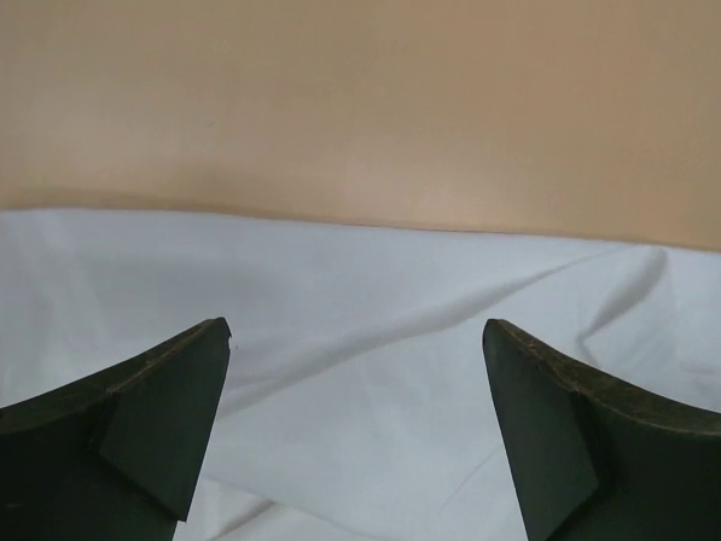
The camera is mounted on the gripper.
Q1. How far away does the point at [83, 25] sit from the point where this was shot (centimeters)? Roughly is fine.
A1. 21 cm

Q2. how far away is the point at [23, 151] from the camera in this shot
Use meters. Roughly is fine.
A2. 0.21 m

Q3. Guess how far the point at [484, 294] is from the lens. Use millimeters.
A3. 299 mm

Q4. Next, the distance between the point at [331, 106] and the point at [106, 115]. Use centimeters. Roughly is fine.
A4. 11 cm

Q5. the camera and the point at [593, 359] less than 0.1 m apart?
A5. no

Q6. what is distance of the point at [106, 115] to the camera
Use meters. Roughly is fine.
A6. 0.22 m

